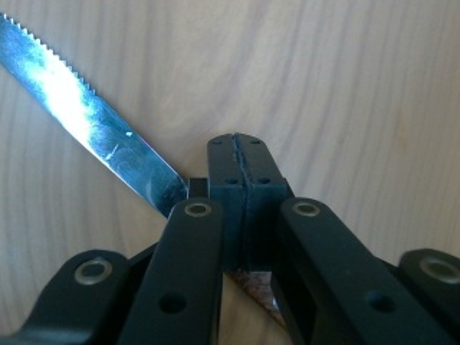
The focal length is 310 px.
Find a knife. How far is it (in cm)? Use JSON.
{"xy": [79, 108], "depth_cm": 10.3}
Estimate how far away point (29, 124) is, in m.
0.102
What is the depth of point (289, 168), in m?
0.113
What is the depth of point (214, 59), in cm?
10.6
